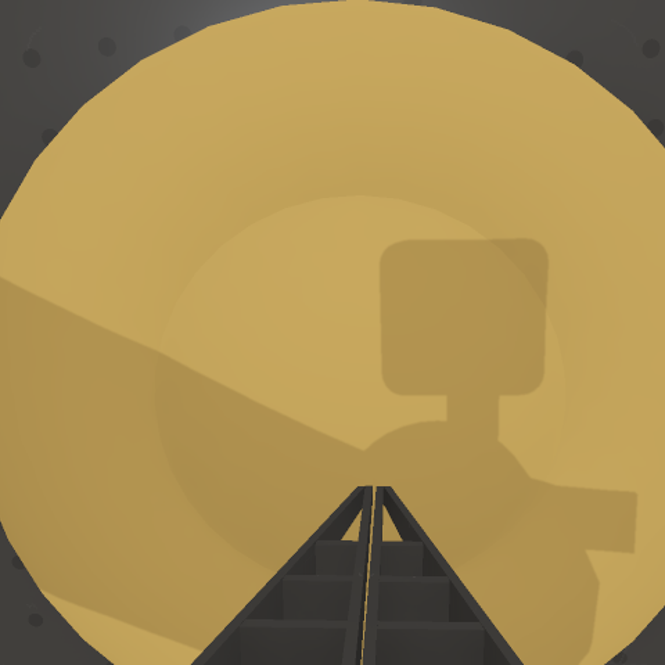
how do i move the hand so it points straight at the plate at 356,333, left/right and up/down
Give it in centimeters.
Left 0.6 cm / up 2.9 cm
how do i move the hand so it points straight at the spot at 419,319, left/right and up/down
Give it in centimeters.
Right 1.2 cm / up 3.3 cm
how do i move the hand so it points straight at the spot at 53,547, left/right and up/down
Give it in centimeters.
Left 9.4 cm / down 3.2 cm
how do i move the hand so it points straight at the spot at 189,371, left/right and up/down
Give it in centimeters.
Left 5.5 cm / up 1.8 cm
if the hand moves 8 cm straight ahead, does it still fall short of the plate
No
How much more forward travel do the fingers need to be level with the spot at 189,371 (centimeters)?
4.4 cm
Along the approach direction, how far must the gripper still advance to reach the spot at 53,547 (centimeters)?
3.4 cm
